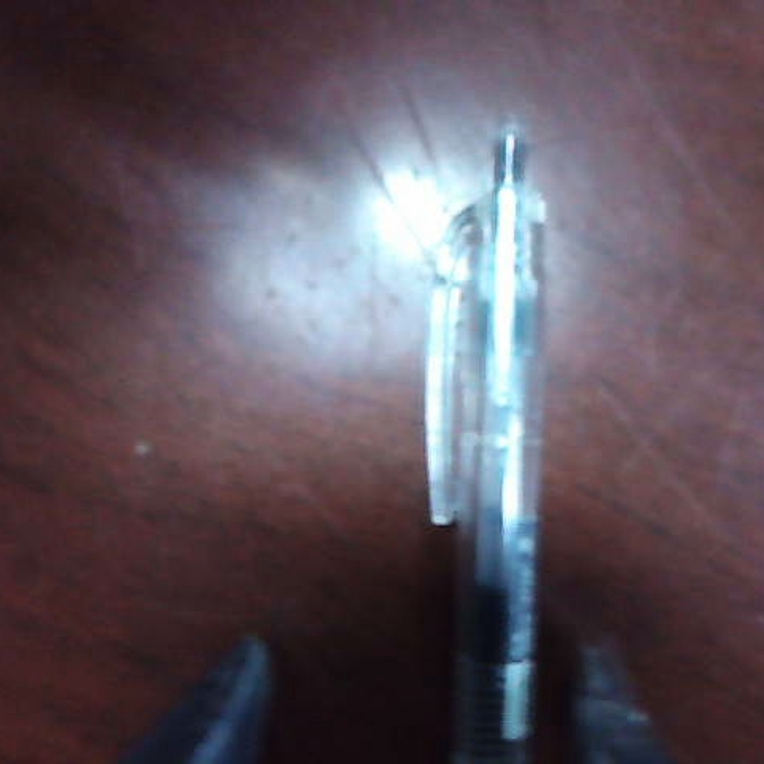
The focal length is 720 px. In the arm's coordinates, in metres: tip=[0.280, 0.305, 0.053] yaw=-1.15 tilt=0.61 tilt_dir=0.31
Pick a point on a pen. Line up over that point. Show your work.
Pen: pixel (498, 462)
Where the gripper would land: (417, 637)
Offset right in the image ≈ 0.011 m
Offset up in the image ≈ 0.026 m
Image right, in the arm's axes = (cos(yaw), sin(yaw)) = (cos(-1.15), sin(-1.15)) = (0.408, -0.913)
Image up, in the arm's axes = (-sin(yaw), cos(yaw)) = (0.913, 0.408)
Move = offset right × image right + offset up × image up = 0.011 × (0.408, -0.913) + 0.026 × (0.913, 0.408) = (0.028, 0.001) m
New position = tip + move = (0.280, 0.305) + (0.028, 0.001) = (0.308, 0.306) m
Distance to move = √(0.028² + 0.001²) = 0.028 m
Already lined up (within 0.02 m)? 0.028 ≥ 0.02, so no
